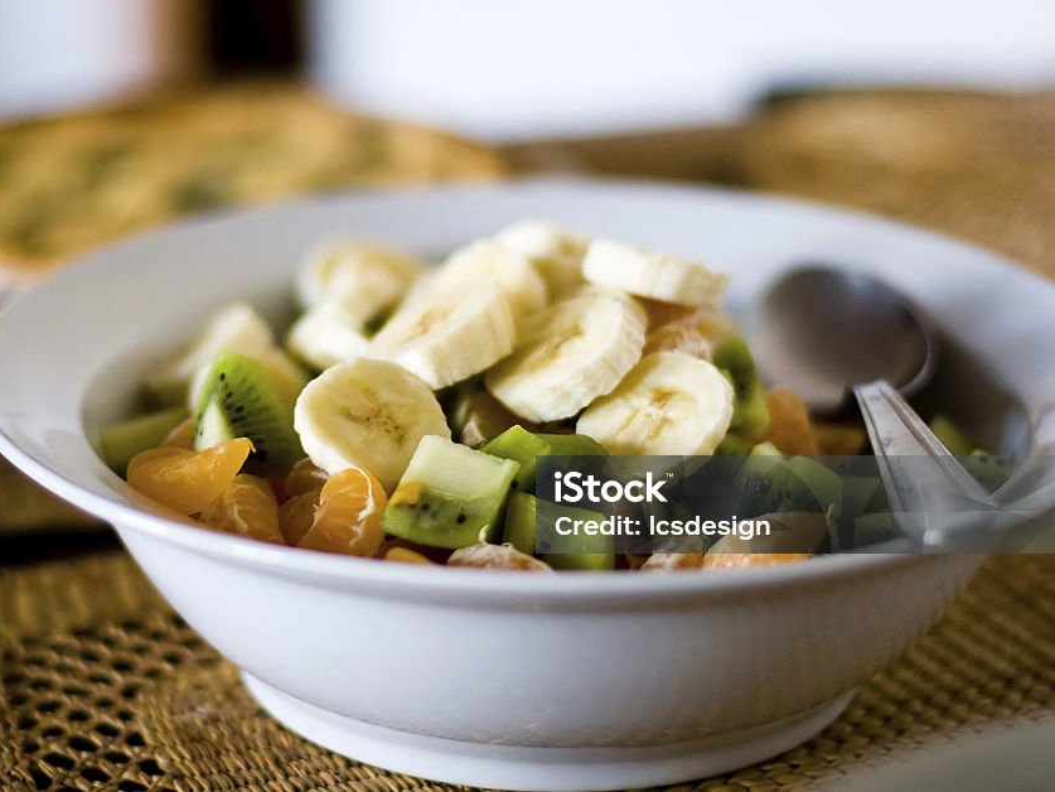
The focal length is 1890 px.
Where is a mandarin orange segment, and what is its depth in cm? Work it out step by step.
Pixel: (188, 473)
Edges: (127, 482), (243, 464)
Span in pixels = √((243 − 127)² + (482 − 464)²) = 117 px
Physical span ≈ 2.5 cm
Depth = focal length × physical span ÷ span in pixels = 1890 × 2.5 ÷ 117 = 40.4 cm
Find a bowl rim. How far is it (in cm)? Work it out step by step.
Pixel: (451, 580)
Edges: (33, 479), (1040, 278)
Span in pixels = √((1040 − 33)² + (479 − 278)²) = 1027 px
Physical span ≈ 18.8 cm
Depth = focal length × physical span ÷ span in pixels = 1890 × 18.8 ÷ 1027 = 34.6 cm
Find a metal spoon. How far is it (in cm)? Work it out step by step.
Pixel: (838, 337)
Edges: (745, 323), (937, 352)
Span in pixels = √((937 − 745)² + (352 − 323)²) = 194 px
Physical span ≈ 5.0 cm
Depth = focal length × physical span ÷ span in pixels = 1890 × 5.0 ÷ 194 = 48.7 cm
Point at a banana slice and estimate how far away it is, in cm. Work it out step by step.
Pixel: (367, 418)
Edges: (294, 419), (445, 416)
Span in pixels = √((445 − 294)² + (419 − 416)²) = 151 px
Physical span ≈ 3.3 cm
Depth = focal length × physical span ÷ span in pixels = 1890 × 3.3 ÷ 151 = 41.3 cm
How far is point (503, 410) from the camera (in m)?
0.437
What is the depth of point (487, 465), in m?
0.397
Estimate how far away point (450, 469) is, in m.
0.396
